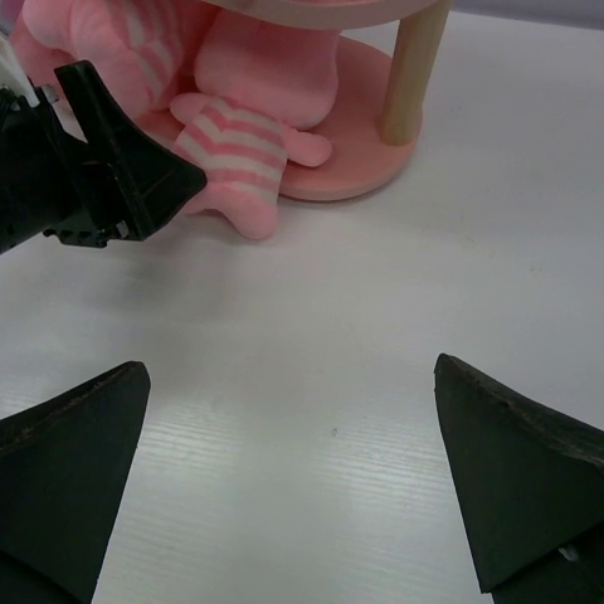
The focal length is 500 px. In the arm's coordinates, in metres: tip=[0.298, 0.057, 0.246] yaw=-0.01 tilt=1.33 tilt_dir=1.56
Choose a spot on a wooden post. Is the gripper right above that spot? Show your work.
Wooden post: at (420, 30)
Going straight down, the gripper lands at: (302, 472)
Gap right in the picture ≈ 0.080 m
Gap up in the picture ≈ 0.255 m
Picture right, in the arm's axes = (cos(yaw), sin(yaw)) = (cos(-0.01), sin(-0.01)) = (1.000, -0.010)
Picture up, in the arm's axes = (-sin(yaw), cos(yaw)) = (0.010, 1.000)
Move = gap right · picture right + gap up · picture up = 0.080 · (1.000, -0.010) + 0.255 · (0.010, 1.000) = (0.083, 0.254) m
New position = tip + move = (0.298, 0.057) + (0.083, 0.254) = (0.381, 0.311) m
Length of the move = √(0.083² + 0.254²) = 0.267 m
Lined up (within 0.02 m)? 0.267 ≥ 0.02, so no
